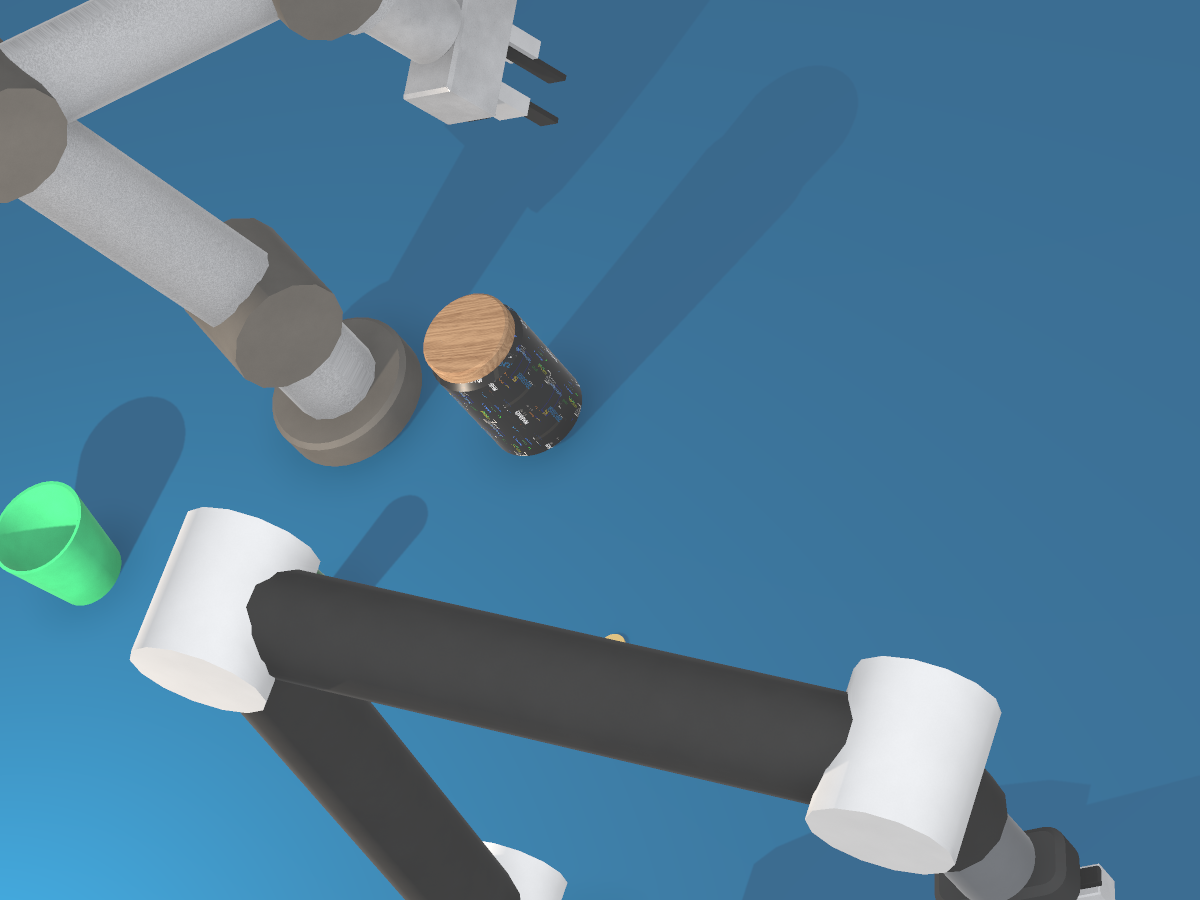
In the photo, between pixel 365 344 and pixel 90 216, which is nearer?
pixel 90 216

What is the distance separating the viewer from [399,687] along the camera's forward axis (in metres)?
2.066

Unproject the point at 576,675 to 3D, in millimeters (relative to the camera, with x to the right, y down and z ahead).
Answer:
(-13, 123, 2029)

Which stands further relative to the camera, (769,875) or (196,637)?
(769,875)

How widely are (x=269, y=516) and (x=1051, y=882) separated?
1090mm

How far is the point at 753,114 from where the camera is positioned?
2.994m

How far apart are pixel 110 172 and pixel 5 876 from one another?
1.966 feet

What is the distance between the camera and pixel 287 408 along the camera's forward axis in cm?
301.6

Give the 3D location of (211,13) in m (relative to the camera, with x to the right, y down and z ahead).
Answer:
(-0.283, -0.318, 2.701)

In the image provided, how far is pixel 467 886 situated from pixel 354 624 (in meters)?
0.418

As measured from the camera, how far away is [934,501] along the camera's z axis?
8.936 ft

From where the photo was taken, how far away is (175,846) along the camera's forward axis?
113.64 inches

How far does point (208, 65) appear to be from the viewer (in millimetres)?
3318

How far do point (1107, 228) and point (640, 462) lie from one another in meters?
0.401

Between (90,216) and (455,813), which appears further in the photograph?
(90,216)

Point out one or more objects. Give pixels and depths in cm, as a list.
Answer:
- jar (502, 374): 282.9 cm

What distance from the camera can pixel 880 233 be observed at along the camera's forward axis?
2873 mm

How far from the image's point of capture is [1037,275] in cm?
278.4
